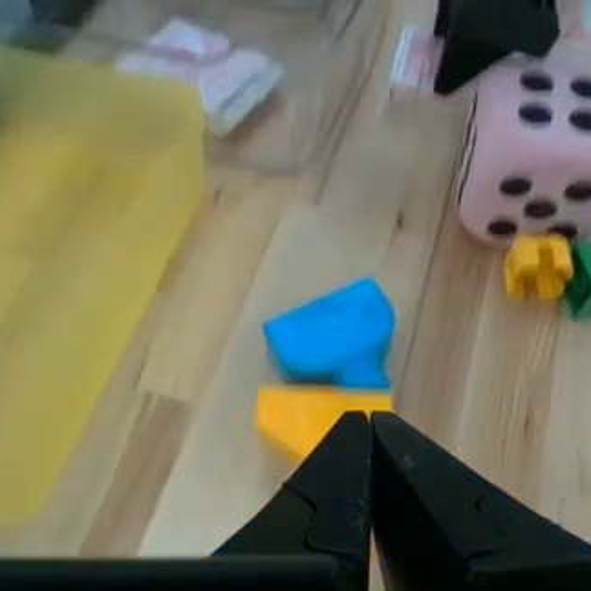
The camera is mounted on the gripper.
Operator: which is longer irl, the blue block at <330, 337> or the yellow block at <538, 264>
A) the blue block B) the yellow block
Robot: A)
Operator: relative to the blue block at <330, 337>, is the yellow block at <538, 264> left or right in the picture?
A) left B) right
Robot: B)
